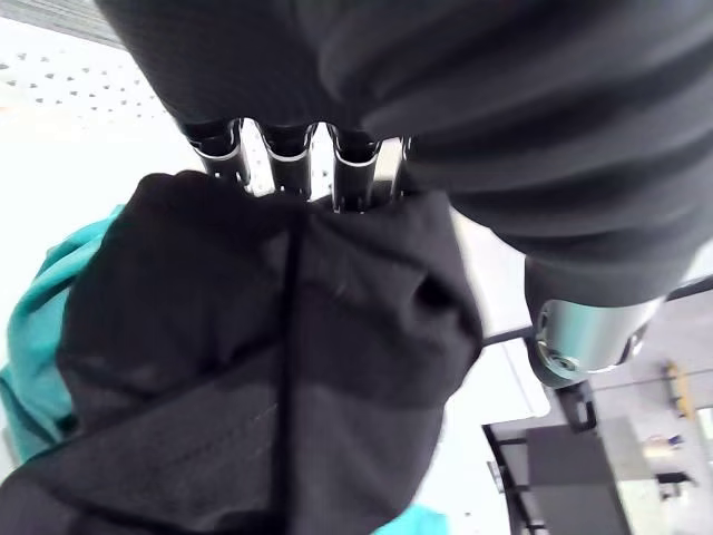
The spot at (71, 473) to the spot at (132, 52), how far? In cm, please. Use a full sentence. The segment joining the spot at (71, 473) and the spot at (132, 52) has a length of 9.4 cm.
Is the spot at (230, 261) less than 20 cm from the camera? yes
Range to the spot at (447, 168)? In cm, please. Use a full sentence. The camera depth at the spot at (447, 168) is 6.9 cm.
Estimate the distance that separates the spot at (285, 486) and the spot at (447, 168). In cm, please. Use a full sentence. The distance of the spot at (285, 486) from the spot at (447, 168) is about 8.1 cm.
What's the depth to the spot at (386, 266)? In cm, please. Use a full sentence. In camera coordinates, the spot at (386, 266) has a depth of 9.2 cm.
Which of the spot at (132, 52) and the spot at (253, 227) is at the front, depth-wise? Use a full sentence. Of the spot at (132, 52) and the spot at (253, 227), the camera is closer to the spot at (132, 52).
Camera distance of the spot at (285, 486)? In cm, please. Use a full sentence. The distance between the camera and the spot at (285, 486) comes out to 8.0 cm.
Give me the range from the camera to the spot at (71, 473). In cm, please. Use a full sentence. The spot at (71, 473) is at a depth of 7.7 cm.
